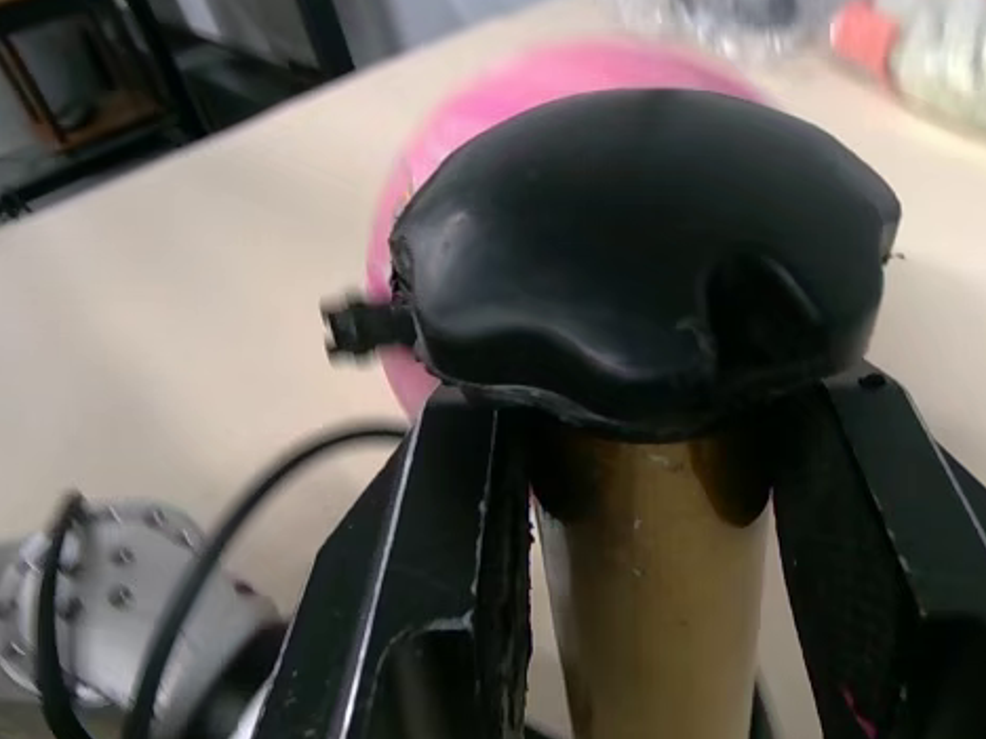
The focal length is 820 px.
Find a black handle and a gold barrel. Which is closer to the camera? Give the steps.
Black handle: at (641, 262), depth ~ 6.4 cm
Gold barrel: at (654, 641), depth ~ 9.6 cm
Comparison: 6.4 < 9.6
Answer: black handle
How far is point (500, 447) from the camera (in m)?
0.072
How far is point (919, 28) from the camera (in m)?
0.520
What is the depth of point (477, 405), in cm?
7.4
